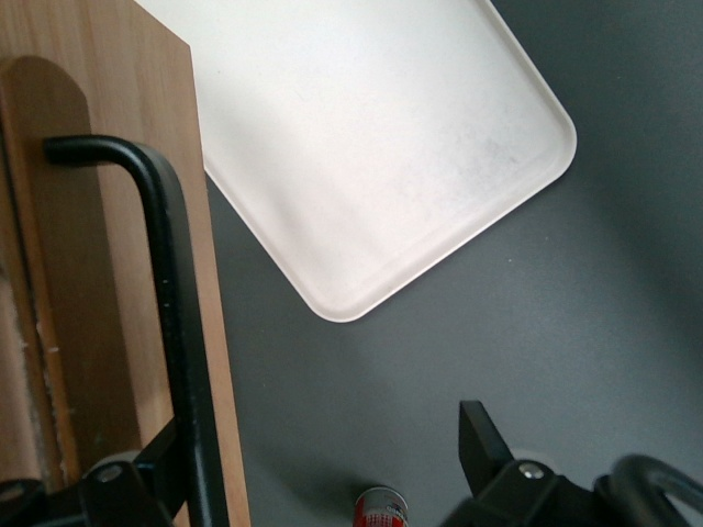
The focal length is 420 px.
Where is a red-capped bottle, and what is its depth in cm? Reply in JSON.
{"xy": [379, 508], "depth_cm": 39.2}
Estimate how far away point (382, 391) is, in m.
0.403
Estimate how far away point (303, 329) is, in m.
0.399
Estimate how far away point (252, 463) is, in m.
0.427
